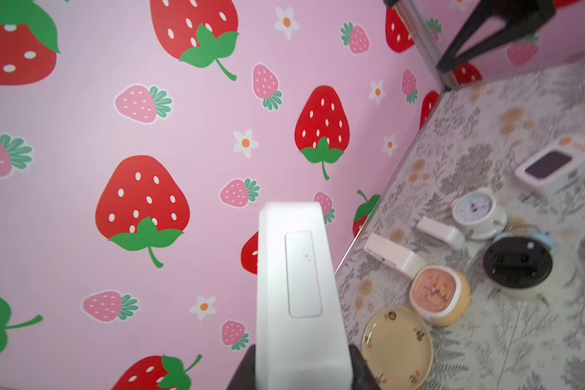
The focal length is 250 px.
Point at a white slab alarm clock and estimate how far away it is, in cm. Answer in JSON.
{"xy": [566, 160], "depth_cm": 41.1}
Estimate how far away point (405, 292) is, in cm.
55.0
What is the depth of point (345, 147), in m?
0.69
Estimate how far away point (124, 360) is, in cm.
48.6
